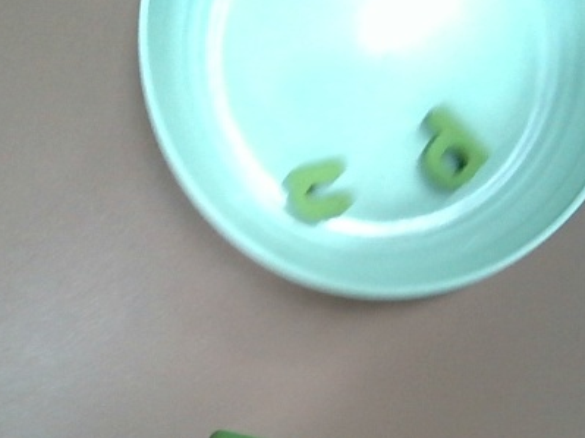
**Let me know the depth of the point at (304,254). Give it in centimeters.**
23.8

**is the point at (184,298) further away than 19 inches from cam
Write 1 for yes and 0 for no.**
0

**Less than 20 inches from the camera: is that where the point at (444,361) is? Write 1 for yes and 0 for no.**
1

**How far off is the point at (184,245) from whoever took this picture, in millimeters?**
255

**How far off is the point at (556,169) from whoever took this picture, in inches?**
9.7

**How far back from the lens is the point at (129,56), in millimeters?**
251

